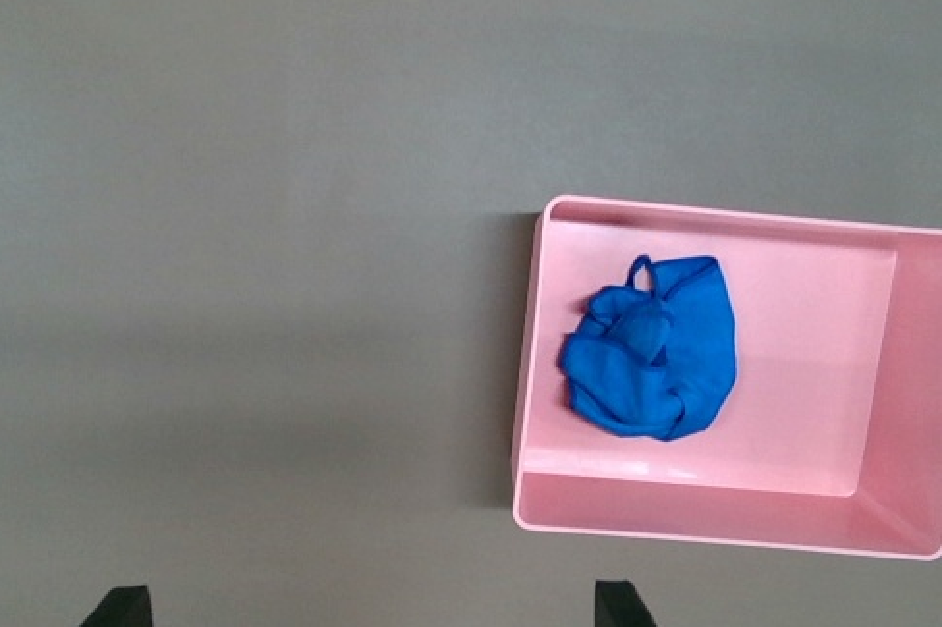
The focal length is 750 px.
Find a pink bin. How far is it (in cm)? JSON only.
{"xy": [832, 448], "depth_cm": 64.1}
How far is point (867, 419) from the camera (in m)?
0.637
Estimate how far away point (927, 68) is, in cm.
59.6
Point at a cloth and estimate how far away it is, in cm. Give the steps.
Position in the image: (647, 361)
Opposite edges: (648, 257), (648, 435)
Apparent span = 435 - 257 = 178 px
Real span: about 14.6 cm
Distance = focal length * real span / apparent span = 750 * 14.6 / 178 = 61.5 cm
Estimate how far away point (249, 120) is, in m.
0.606
